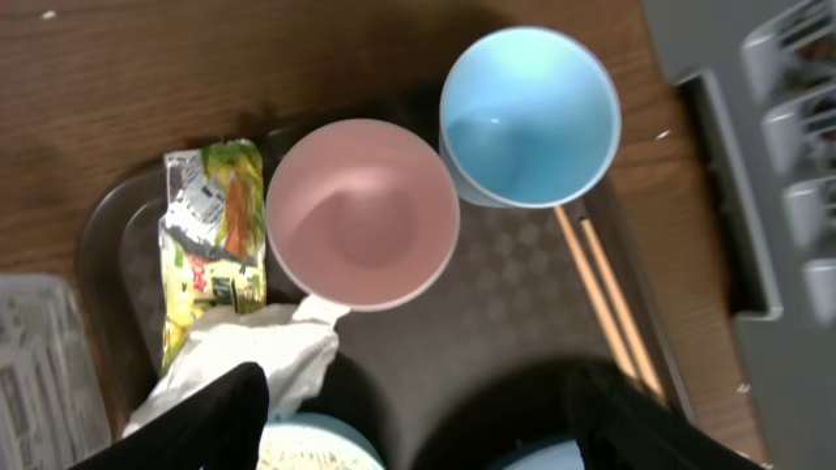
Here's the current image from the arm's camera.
true width of the pinkish cup located at column 361, row 195	8 centimetres
